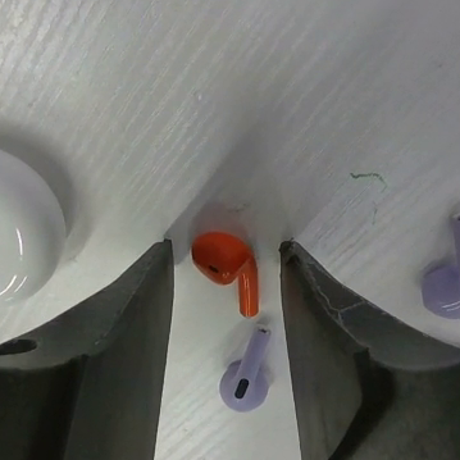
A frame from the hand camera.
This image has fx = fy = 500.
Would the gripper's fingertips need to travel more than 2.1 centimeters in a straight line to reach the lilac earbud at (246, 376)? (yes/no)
yes
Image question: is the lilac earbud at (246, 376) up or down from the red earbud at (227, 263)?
down
